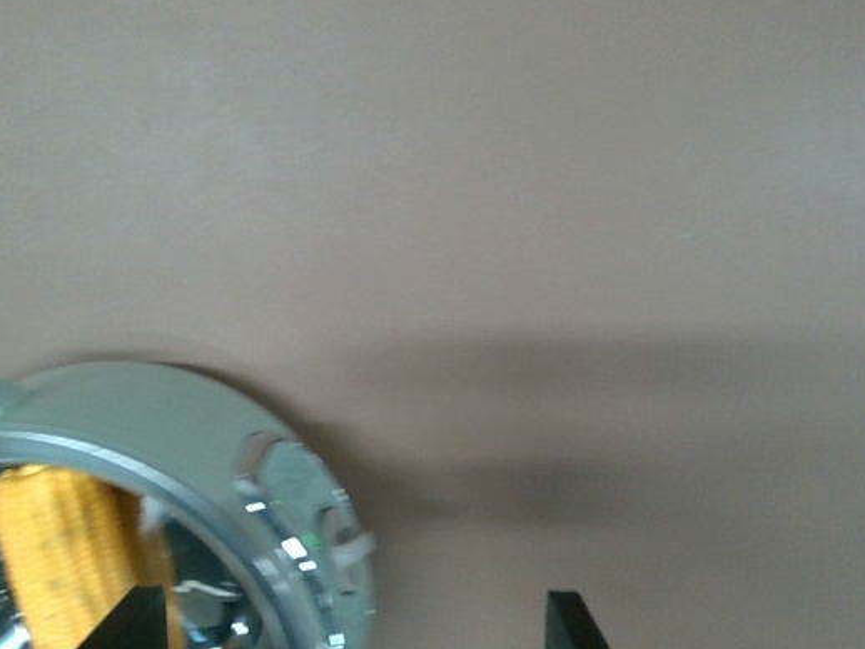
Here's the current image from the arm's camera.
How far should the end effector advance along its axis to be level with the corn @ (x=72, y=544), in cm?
13.1
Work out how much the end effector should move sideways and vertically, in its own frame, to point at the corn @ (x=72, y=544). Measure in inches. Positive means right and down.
-5.6, 1.4
